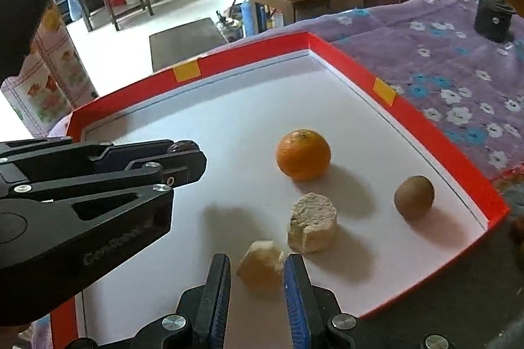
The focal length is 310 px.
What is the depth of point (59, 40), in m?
0.46
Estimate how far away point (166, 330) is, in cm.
7.3
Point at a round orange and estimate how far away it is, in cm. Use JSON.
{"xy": [302, 154], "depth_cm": 17.8}
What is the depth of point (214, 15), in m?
2.26
